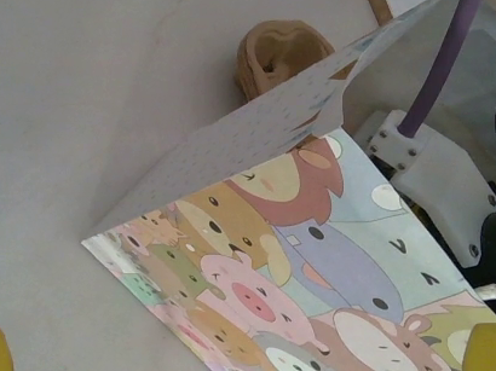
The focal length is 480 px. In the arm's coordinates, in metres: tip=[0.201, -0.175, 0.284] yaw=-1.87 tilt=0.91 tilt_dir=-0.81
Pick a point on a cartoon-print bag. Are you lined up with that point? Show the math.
Cartoon-print bag: pixel (265, 239)
Going straight down, the gripper lands at: (21, 333)
Offset right in the picture ~ 0.063 m
Offset up in the picture ~ 0.038 m
Picture right, in the arm's axes = (cos(yaw), sin(yaw)) = (cos(-1.87), sin(-1.87)) = (-0.295, -0.956)
Picture up, in the arm's axes = (-sin(yaw), cos(yaw)) = (0.956, -0.295)
Move = offset right * picture right + offset up * picture up = 0.063 * (-0.295, -0.956) + 0.038 * (0.956, -0.295) = (0.018, -0.071) m
Goal = tip + move = (0.201, -0.175) + (0.018, -0.071) = (0.219, -0.246) m
Distance to move = sqrt(0.018**2 + (-0.071)**2) = 0.073 m
Lined up (within 0.02 m)? 0.073 >= 0.02, so no
